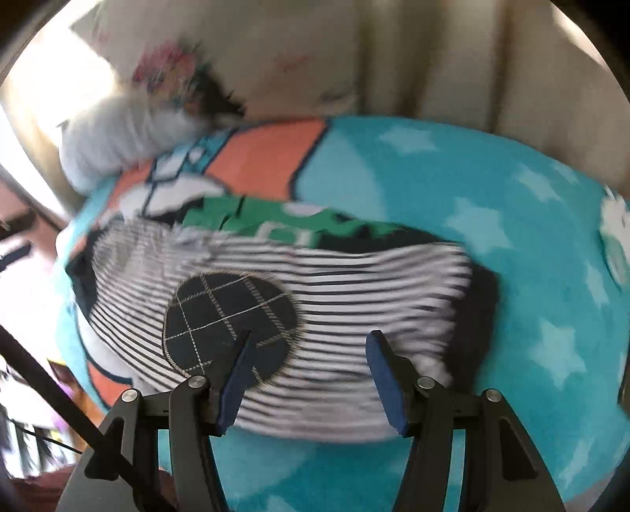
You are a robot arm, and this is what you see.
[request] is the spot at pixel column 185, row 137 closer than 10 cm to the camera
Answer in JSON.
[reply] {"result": false}
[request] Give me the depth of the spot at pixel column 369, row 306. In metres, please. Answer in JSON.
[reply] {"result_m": 0.136}
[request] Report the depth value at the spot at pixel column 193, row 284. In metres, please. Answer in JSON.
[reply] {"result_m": 0.170}
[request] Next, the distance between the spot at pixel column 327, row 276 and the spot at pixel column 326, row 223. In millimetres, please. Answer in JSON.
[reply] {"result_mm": 41}
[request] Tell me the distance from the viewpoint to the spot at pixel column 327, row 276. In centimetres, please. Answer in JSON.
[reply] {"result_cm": 15.1}
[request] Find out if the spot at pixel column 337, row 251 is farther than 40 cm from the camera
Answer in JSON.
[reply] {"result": false}
